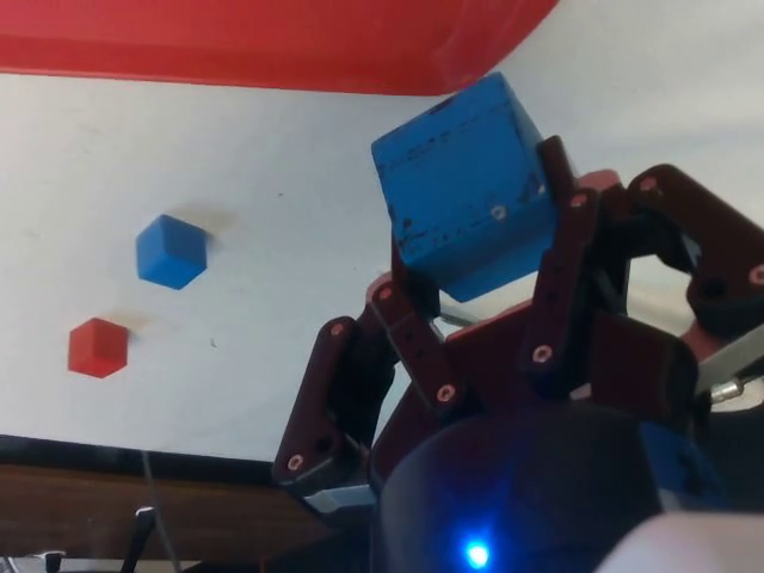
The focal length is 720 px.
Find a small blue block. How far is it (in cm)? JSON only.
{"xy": [171, 251], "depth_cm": 41.1}
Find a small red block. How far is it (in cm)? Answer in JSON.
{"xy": [99, 346], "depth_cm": 50.0}
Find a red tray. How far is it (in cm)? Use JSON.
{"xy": [264, 41], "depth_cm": 32.4}
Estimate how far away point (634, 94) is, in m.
0.393
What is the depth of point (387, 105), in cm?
37.2
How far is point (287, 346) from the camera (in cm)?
58.9
